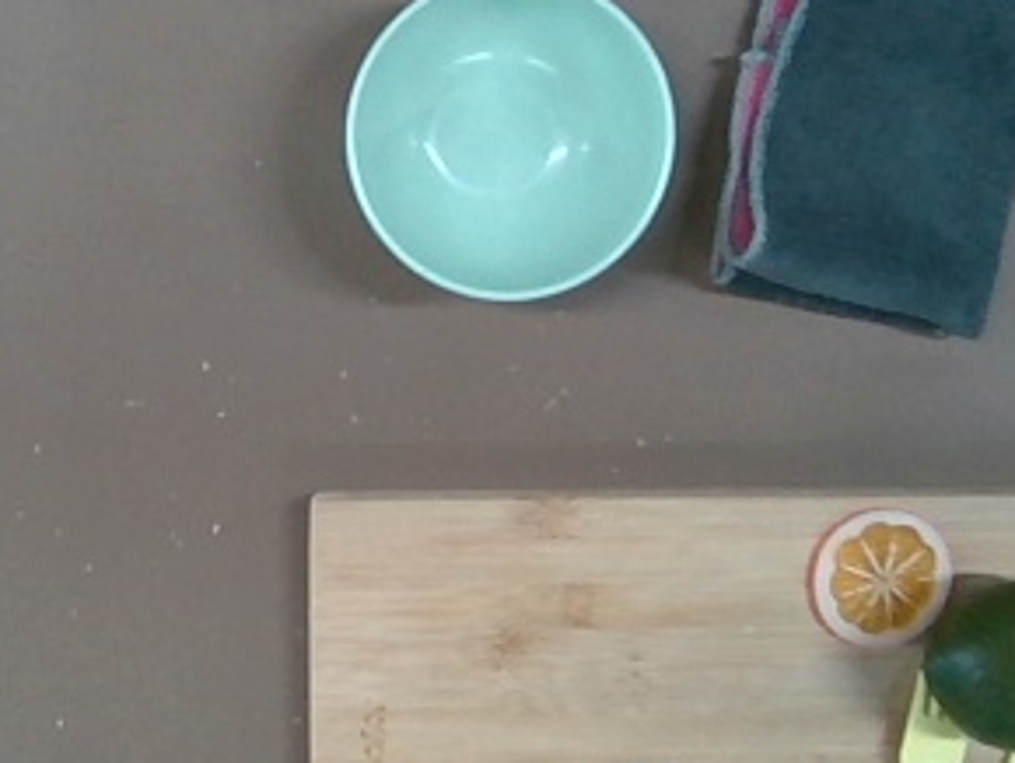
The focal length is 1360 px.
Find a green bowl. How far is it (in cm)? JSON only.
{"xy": [516, 106], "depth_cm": 53.2}
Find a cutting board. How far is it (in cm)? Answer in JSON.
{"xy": [516, 649], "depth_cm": 56.0}
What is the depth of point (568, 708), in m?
0.563
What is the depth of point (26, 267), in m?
0.556
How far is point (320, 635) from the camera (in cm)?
56.1
